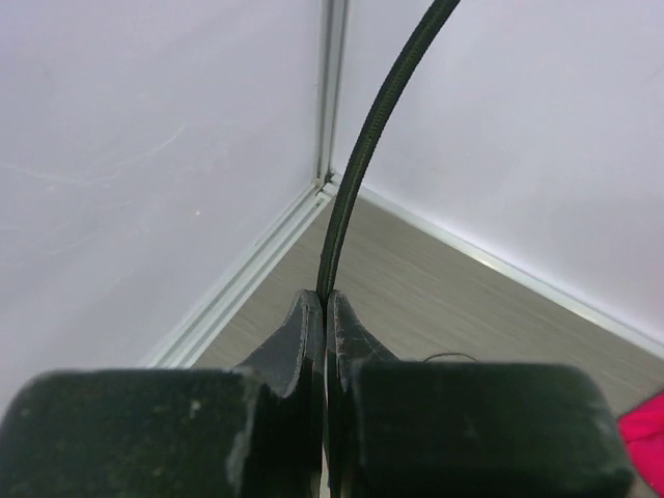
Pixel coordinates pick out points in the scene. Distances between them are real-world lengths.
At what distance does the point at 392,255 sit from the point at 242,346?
303mm

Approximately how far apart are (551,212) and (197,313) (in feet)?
1.899

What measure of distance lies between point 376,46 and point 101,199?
1.407 feet

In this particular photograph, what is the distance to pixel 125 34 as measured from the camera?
32.9 cm

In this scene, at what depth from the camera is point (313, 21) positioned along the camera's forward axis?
55.2 cm

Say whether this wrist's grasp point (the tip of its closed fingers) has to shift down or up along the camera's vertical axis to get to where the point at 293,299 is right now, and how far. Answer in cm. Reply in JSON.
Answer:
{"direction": "down", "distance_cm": 6.1}

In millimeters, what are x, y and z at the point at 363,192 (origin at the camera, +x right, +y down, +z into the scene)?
(60, -116, 808)

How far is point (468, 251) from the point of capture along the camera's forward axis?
2.466 ft

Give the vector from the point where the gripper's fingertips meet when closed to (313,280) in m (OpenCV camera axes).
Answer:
(-0.029, 0.032, 0.542)

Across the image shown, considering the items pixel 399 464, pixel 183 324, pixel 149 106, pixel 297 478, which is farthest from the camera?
pixel 183 324

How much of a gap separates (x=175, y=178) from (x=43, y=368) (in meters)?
0.254

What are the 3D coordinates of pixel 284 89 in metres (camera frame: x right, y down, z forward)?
(-0.069, -0.230, 0.579)

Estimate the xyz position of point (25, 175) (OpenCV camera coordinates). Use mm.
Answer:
(-242, -59, 317)

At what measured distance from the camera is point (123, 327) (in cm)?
53.0

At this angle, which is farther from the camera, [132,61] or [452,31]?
[452,31]

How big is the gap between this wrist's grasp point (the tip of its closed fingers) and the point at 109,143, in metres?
0.321

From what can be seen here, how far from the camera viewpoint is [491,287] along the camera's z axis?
716 mm

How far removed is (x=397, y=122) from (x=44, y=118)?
1.637 feet

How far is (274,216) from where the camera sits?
76.7 centimetres

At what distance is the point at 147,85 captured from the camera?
0.374 metres

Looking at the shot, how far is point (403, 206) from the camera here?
2.611 ft

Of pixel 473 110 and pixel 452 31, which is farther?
pixel 473 110

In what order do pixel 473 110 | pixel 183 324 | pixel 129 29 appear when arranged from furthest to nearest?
pixel 183 324 > pixel 473 110 > pixel 129 29

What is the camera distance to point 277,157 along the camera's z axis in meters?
0.661

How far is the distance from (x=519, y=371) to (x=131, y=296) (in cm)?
55.1

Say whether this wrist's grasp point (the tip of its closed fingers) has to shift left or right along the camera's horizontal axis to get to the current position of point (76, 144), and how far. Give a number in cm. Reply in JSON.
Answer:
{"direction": "left", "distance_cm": 21.4}

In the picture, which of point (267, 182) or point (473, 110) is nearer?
point (473, 110)
